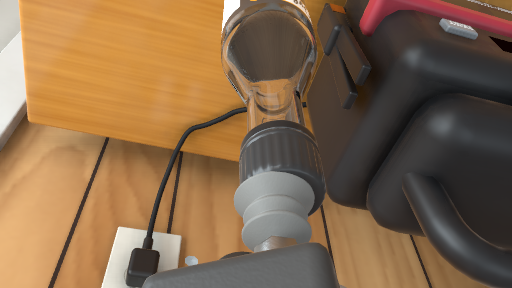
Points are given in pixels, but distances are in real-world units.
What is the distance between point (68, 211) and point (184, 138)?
150mm

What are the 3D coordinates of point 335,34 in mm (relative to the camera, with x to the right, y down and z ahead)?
(66, -90, 345)

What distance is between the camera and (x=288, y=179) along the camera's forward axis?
121 mm

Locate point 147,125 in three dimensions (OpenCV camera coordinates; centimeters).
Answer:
(-13.0, -2.2, 49.9)

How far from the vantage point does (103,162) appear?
0.528 m

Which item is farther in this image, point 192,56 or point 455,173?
point 192,56

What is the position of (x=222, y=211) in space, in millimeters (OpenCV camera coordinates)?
(-42, 84, 521)

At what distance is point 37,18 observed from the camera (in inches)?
16.15

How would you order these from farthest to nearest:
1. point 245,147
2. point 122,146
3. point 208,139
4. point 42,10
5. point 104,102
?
point 122,146 > point 208,139 > point 104,102 > point 42,10 > point 245,147

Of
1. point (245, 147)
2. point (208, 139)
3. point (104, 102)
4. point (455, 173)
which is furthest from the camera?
point (208, 139)

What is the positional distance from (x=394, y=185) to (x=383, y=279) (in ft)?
0.870

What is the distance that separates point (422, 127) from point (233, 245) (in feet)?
0.940

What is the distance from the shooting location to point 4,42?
2.172ft

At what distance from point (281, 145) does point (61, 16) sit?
1.204ft

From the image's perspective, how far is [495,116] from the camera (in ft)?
0.851

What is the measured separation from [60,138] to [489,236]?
0.489 metres

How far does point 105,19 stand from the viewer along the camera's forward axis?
1.354 feet

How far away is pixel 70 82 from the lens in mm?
458

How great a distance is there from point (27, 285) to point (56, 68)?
0.722 feet

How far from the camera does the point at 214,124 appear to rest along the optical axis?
50.1cm

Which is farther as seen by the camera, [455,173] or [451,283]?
[451,283]

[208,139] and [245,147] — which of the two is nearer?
[245,147]

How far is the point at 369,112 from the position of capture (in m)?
0.302
